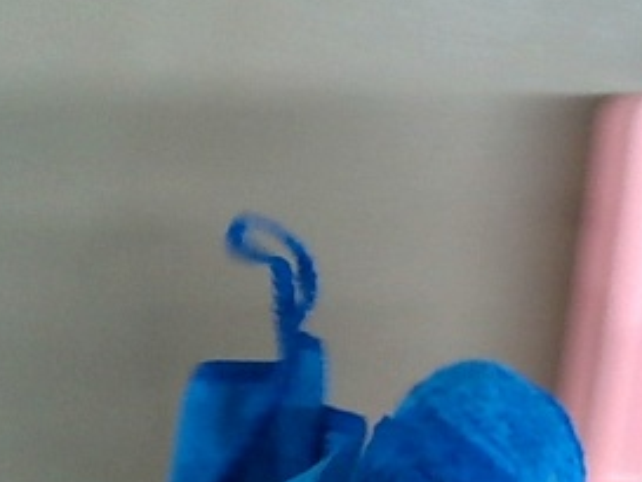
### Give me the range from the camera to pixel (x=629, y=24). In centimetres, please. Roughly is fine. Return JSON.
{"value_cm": 37}

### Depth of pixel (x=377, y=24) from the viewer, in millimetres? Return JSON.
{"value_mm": 381}

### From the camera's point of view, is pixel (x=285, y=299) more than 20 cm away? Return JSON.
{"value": true}

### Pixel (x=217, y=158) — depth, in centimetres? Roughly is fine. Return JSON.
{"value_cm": 40}

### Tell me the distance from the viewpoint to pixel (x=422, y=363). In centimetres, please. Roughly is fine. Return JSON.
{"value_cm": 41}

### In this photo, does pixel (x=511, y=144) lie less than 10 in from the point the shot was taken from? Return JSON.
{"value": false}

